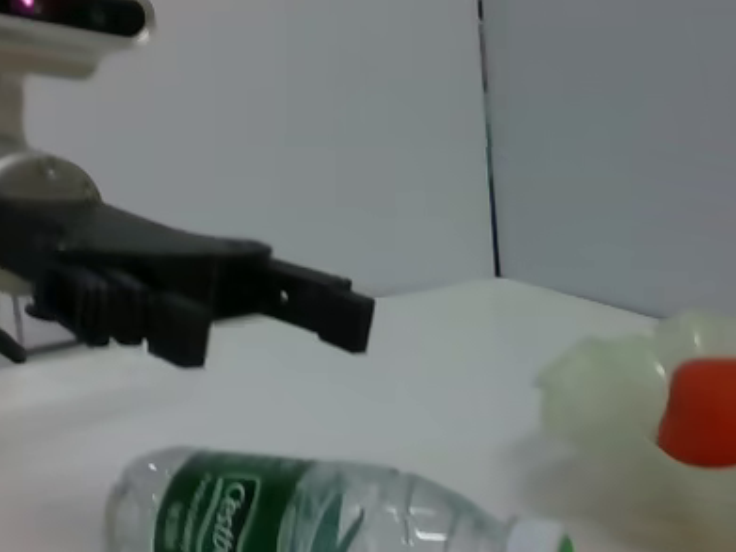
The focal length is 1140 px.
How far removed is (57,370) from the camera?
2.743ft

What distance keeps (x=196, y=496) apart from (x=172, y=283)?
8.6 centimetres

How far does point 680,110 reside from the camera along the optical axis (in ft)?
2.536

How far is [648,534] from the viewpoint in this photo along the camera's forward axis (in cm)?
48.1

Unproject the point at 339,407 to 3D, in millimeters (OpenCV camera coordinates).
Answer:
(-17, 79, 688)

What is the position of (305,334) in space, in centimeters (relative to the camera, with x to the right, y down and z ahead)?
(-4.8, 4.5, 87.6)

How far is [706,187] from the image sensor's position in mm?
763

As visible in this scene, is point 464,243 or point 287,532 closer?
point 287,532

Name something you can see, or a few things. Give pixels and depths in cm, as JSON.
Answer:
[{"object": "green label", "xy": [230, 537], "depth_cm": 41.5}]

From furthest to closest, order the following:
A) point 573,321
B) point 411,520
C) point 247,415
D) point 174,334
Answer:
point 573,321 → point 247,415 → point 411,520 → point 174,334

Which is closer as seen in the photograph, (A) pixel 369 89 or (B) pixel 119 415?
(B) pixel 119 415

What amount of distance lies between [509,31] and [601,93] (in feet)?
0.425

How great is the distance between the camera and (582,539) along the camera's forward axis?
0.482 metres

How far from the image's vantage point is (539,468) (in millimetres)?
566

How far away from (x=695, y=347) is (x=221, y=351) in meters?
0.382

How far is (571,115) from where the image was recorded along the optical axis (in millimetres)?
886

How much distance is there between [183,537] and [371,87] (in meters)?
0.591

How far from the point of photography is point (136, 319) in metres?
0.359
